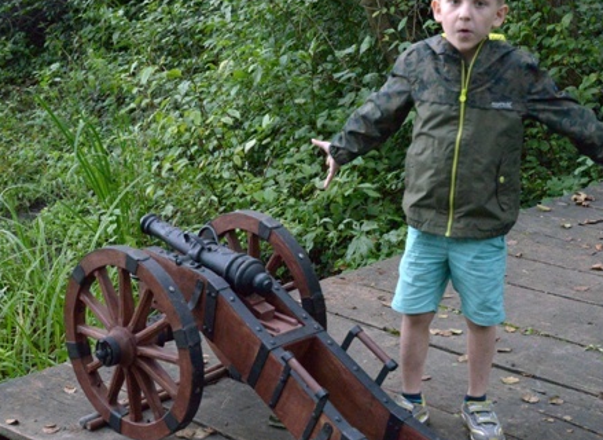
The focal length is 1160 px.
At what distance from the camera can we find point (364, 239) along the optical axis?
6.75 m

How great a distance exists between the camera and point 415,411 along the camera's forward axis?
13.1 ft

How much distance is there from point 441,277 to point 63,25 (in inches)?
409

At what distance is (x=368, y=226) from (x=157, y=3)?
4.22 meters

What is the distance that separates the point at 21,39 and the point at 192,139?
6111 mm

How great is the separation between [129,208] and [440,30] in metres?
2.64

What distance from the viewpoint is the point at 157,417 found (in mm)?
3890

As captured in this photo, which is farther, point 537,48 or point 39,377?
point 537,48

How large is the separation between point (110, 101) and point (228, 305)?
21.8 feet

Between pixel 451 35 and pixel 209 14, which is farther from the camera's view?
pixel 209 14

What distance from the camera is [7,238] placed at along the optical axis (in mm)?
6878

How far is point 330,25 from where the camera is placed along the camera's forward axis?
8684 mm

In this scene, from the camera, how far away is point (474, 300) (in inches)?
149

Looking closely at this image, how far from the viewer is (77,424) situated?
13.7 ft

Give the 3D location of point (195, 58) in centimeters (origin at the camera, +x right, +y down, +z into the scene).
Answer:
(-85, -130, 933)

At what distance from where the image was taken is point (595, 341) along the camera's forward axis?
4692 mm

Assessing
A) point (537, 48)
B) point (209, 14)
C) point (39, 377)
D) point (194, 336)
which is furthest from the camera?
point (209, 14)

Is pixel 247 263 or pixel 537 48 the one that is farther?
pixel 537 48

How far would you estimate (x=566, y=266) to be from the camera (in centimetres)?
561

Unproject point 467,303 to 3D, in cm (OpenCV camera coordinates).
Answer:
(55, 27, 380)

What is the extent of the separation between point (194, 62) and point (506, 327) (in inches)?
197

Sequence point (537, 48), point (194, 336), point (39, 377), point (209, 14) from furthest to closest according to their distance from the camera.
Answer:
point (209, 14), point (537, 48), point (39, 377), point (194, 336)

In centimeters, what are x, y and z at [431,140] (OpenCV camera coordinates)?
(42, -26, 374)
